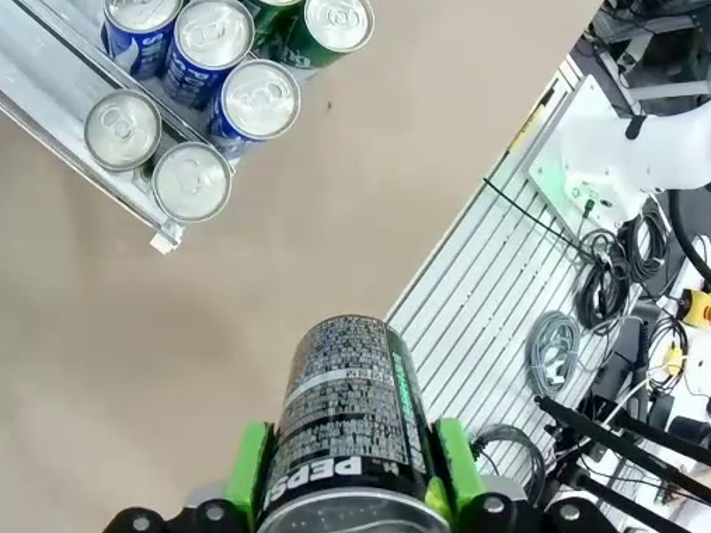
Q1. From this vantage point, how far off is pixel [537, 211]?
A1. 30.9 inches or so.

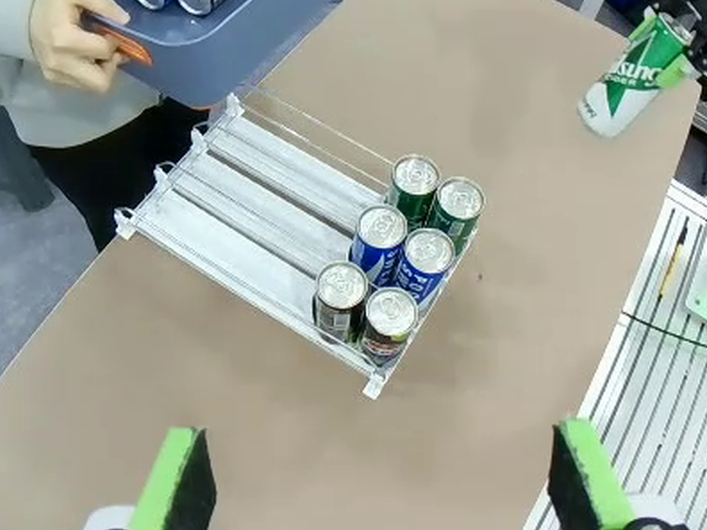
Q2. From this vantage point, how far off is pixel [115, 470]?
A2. 25.7 inches or so.

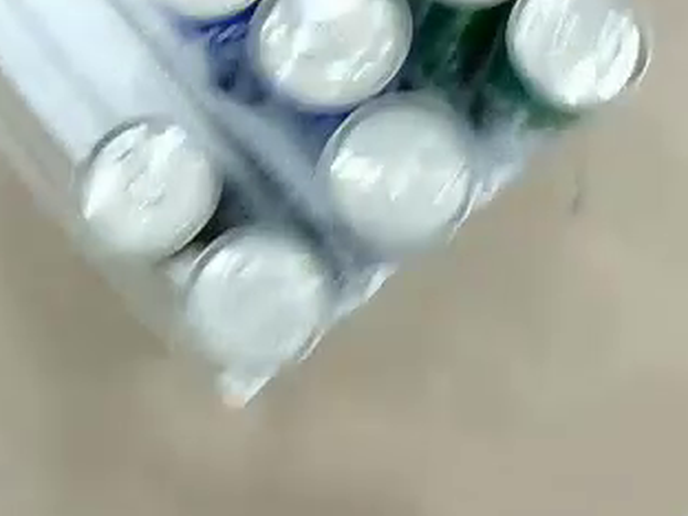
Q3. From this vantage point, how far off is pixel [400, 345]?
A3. 15.9 inches or so.

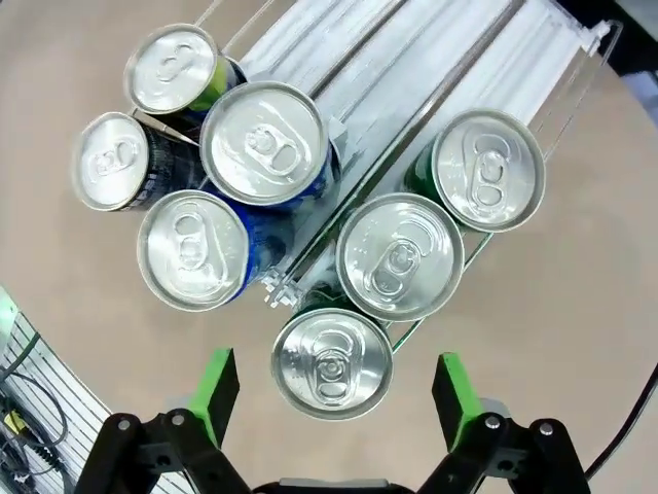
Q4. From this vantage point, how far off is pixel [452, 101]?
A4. 10.4 inches or so.

